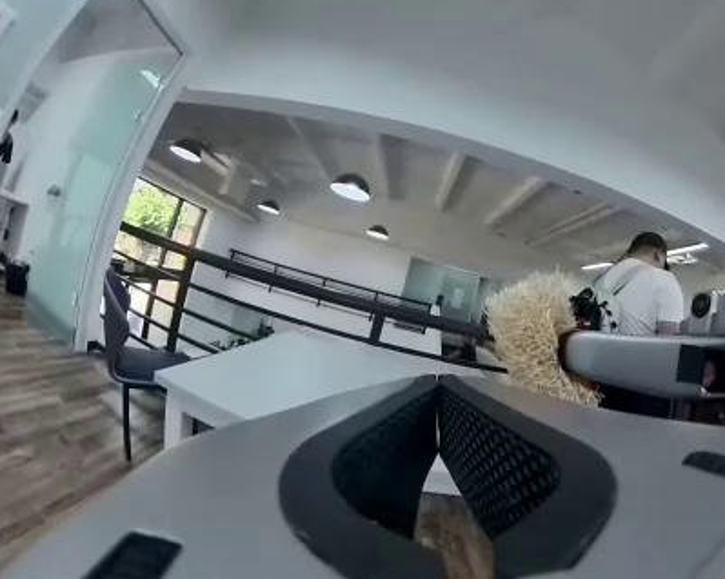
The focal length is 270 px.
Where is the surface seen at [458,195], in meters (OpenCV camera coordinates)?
(2.334, -2.336, 6.227)

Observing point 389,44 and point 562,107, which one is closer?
point 562,107

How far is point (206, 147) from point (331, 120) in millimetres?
4048

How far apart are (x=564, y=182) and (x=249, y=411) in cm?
236.3

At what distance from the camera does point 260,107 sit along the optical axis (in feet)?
6.703

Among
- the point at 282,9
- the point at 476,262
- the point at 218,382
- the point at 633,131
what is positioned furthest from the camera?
the point at 476,262

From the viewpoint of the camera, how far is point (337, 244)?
25.638 ft

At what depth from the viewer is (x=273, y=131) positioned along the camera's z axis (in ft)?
17.675

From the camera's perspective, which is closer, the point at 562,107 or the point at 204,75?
the point at 562,107

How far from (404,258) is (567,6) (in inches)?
261.86

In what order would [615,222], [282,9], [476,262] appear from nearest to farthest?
[282,9]
[615,222]
[476,262]

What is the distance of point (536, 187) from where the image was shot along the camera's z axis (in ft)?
13.588

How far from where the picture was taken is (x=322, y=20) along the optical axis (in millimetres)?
1855

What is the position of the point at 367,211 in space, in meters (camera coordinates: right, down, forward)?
(0.105, -2.172, 7.558)

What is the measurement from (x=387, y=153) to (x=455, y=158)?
4.738 ft

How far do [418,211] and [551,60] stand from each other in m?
5.887

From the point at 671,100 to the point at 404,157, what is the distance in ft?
15.340

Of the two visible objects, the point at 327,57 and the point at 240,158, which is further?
the point at 240,158

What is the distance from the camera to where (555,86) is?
1510 mm

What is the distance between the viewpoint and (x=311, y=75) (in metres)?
1.834

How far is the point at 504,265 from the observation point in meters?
7.043

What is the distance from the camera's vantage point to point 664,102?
125.0cm

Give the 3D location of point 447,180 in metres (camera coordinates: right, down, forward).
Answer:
(1.813, -2.391, 5.494)
